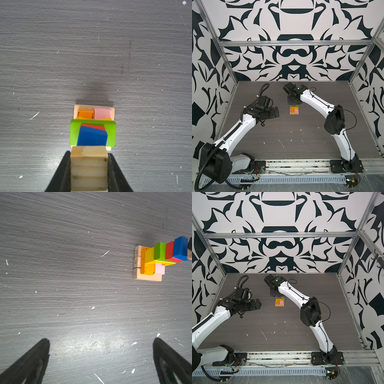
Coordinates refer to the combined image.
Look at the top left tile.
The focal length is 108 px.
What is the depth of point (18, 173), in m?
0.21
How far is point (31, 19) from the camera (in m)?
0.20
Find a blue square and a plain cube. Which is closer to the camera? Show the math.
Blue square: at (93, 137), depth ~ 11.1 cm
Plain cube: at (89, 165), depth ~ 8.4 cm
Comparison: 8.4 < 11.1
Closer to the camera: plain cube
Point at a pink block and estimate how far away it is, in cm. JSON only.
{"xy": [102, 113], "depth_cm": 18.3}
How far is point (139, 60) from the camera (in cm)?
21.2
